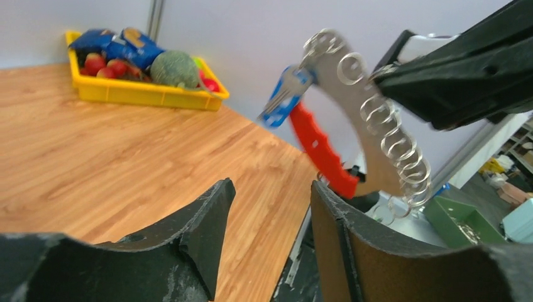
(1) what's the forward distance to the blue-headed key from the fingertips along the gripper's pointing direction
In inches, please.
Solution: 4.1 inches.
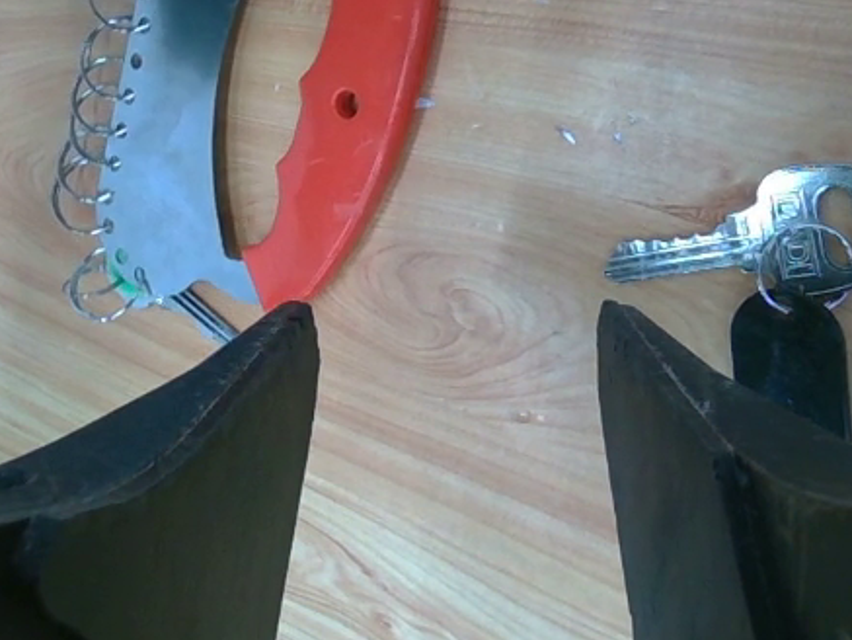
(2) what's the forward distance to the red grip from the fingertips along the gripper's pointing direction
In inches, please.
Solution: 2.6 inches.
